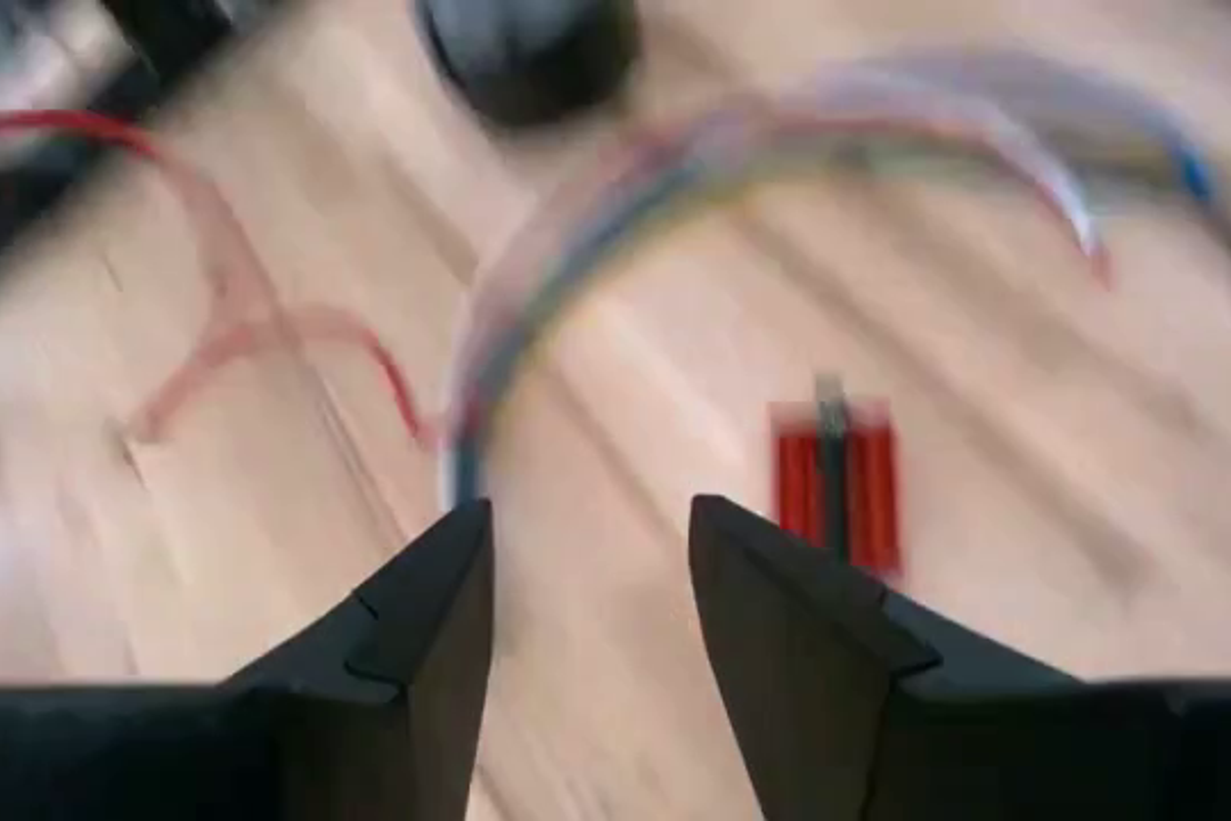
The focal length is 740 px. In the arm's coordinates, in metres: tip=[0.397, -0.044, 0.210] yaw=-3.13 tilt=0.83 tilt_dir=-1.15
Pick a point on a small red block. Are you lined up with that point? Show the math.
Small red block: at (840, 484)
Spot straight below the gripper: (761, 636)
Gap right in the image ≈ 0.037 m
Gap up in the image ≈ 0.053 m
Image right, in the arm's axes = (cos(yaw), sin(yaw)) = (cos(-3.13), sin(-3.13)) = (-1.000, -0.012)
Image up, in the arm's axes = (-sin(yaw), cos(yaw)) = (0.012, -1.000)
Move = gap right * image right + gap up * image up = 0.037 * (-1.000, -0.012) + 0.053 * (0.012, -1.000) = (-0.036, -0.053) m
New position = tip + move = (0.397, -0.044) + (-0.036, -0.053) = (0.361, -0.097) m
Length of the move = sqrt((-0.036)^2 + (-0.053)^2) = 0.064 m
Lined up (within 0.02 m)? 0.064 >= 0.02, so no
